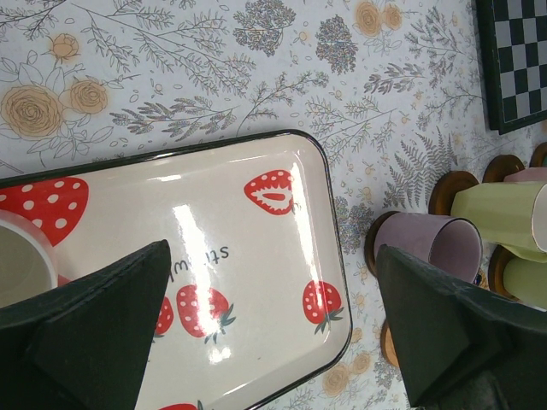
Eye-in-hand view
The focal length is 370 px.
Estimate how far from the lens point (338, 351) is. 41.5 centimeters
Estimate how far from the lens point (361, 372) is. 45.5 centimeters
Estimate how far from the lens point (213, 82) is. 34.3 centimeters
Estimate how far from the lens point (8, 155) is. 27.1 centimeters
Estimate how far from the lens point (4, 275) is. 26.3 centimeters
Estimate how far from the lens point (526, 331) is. 6.3 centimeters
